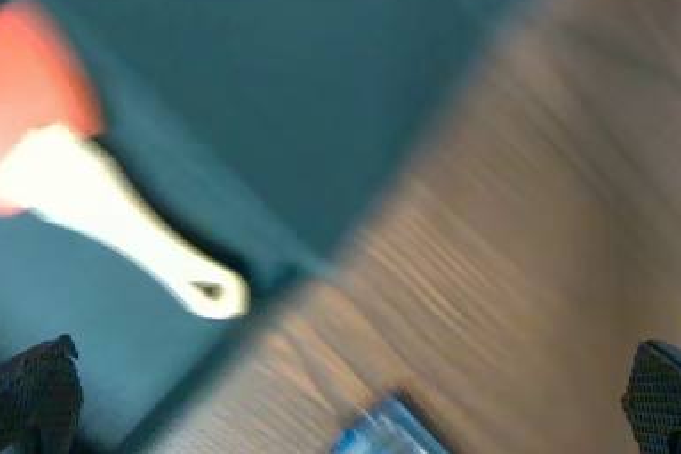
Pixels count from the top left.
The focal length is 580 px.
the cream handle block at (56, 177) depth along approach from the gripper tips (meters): 0.186
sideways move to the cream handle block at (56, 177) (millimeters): 146 left
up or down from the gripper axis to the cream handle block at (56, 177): down
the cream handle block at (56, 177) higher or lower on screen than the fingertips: higher
